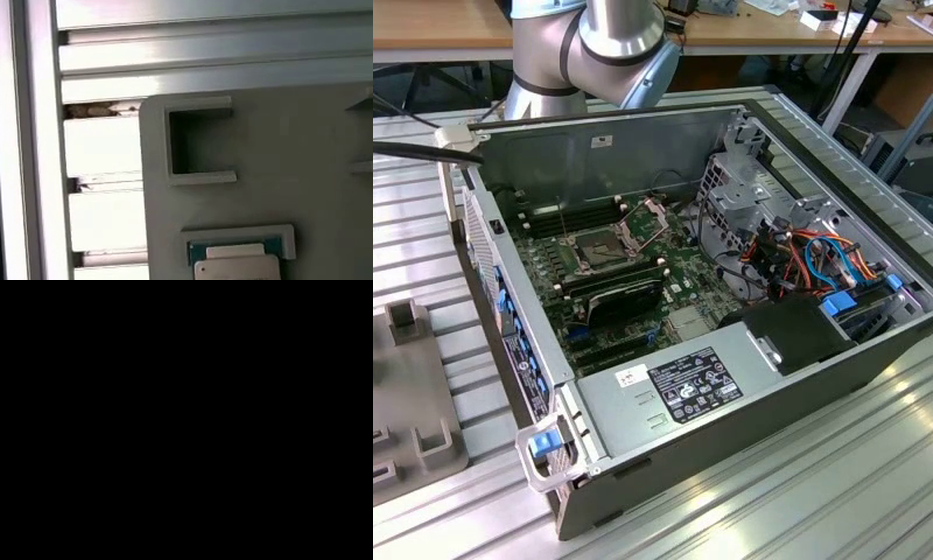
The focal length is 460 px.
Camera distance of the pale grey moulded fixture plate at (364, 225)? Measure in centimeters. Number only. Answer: 23.4
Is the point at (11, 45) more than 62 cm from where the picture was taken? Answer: no
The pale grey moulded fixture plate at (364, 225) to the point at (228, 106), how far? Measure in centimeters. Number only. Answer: 10.0
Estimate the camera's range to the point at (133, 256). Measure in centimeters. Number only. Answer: 24.9
